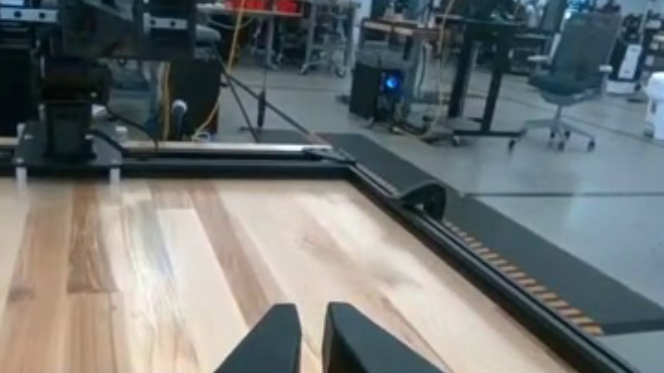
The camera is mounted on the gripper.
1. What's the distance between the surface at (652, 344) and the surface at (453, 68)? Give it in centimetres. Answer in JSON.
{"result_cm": 331.6}
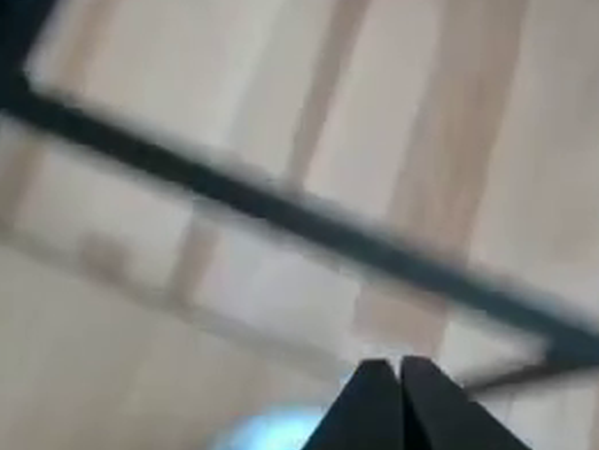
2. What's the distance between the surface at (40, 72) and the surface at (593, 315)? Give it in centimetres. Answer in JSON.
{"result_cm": 30.3}
